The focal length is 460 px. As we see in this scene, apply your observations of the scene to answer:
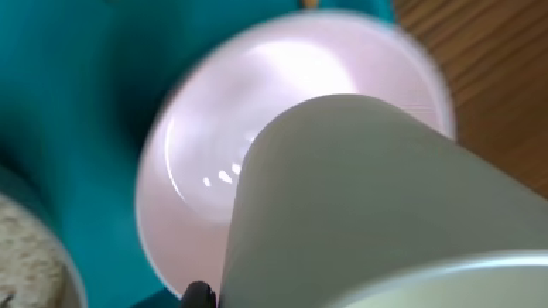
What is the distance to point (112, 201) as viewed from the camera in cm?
18.7

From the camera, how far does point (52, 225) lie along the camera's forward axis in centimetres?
17.7

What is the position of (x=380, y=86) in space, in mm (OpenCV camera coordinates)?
(40, -26, 179)

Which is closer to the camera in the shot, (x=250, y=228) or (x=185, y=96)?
(x=250, y=228)

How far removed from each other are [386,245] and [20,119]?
146 mm

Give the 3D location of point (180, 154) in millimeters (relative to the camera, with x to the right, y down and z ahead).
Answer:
(-34, 0, 162)

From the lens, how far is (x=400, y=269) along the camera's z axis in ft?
0.214

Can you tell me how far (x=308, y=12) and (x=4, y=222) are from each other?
0.147 meters

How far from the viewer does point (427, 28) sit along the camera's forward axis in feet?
0.707

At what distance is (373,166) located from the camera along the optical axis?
0.308ft

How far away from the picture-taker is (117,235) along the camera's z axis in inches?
7.64

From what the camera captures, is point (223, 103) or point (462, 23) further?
point (462, 23)

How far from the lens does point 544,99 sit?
0.259 metres

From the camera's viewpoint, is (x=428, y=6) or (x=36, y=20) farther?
(x=428, y=6)

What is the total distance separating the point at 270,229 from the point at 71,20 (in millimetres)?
116

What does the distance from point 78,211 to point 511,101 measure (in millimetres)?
221

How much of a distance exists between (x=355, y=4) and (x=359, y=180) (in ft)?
0.395

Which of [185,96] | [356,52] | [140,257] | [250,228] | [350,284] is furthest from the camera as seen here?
[140,257]

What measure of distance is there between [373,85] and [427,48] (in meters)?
0.056

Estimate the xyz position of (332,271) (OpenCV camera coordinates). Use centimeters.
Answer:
(0.9, 1.8, 7.0)

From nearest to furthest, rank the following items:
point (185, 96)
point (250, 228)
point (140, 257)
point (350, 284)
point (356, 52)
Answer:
1. point (350, 284)
2. point (250, 228)
3. point (185, 96)
4. point (356, 52)
5. point (140, 257)

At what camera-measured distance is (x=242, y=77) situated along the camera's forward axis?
0.166m

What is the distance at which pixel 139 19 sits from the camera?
0.165m
